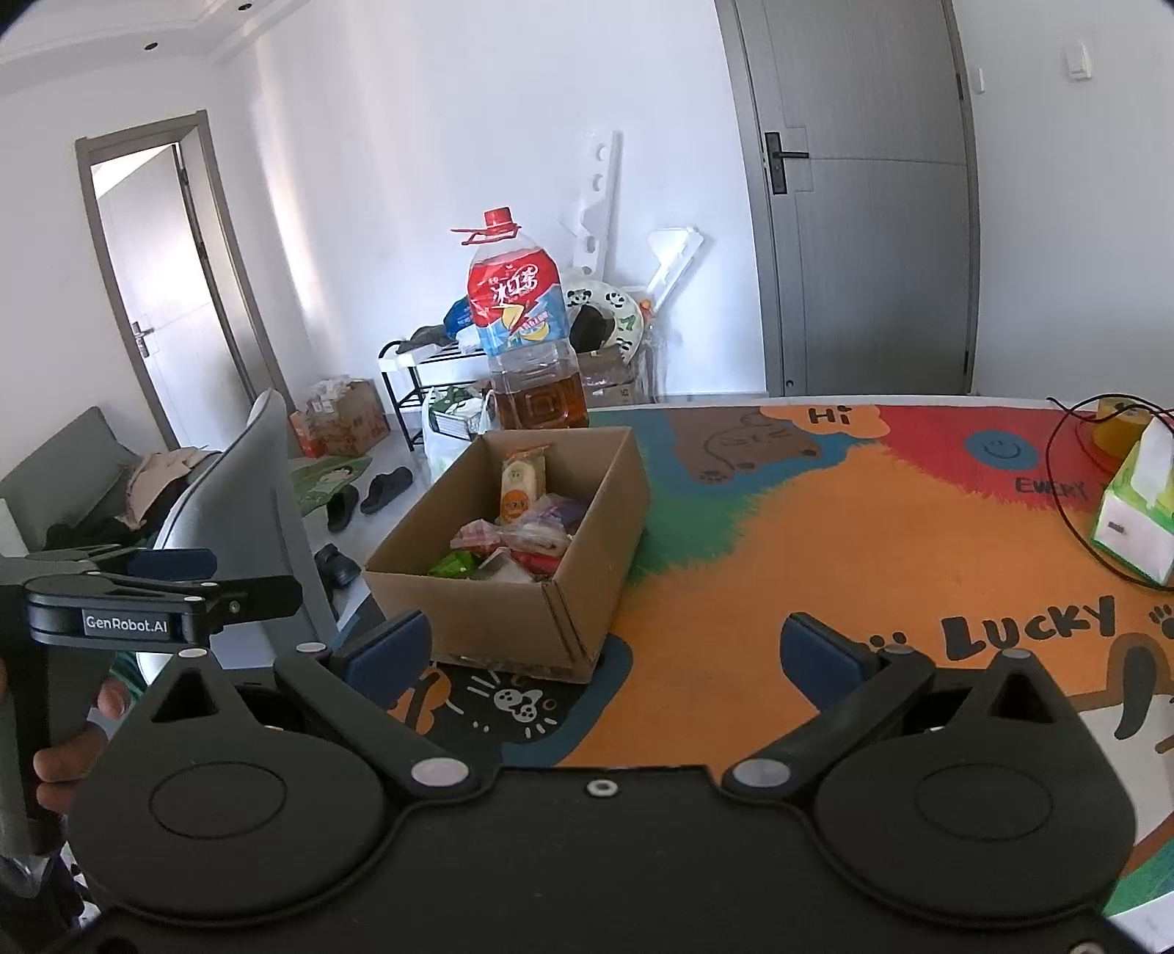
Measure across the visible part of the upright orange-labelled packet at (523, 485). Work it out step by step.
True size ≈ 4.1 cm
Edges: (500, 484), (546, 486)
Size in the image = √((546 - 500)² + (486 - 484)²) = 46 px
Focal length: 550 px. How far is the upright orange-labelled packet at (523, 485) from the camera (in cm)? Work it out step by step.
Depth = focal length × true size / size in the image = 550 × 4.1 / 46 = 49.0 cm
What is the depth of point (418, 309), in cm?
235.3
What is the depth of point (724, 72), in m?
1.497
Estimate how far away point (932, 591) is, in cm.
37.6
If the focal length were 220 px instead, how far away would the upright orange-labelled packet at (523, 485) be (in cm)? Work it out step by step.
Depth = focal length × true size / size in the image = 220 × 4.1 / 46 = 19.6 cm
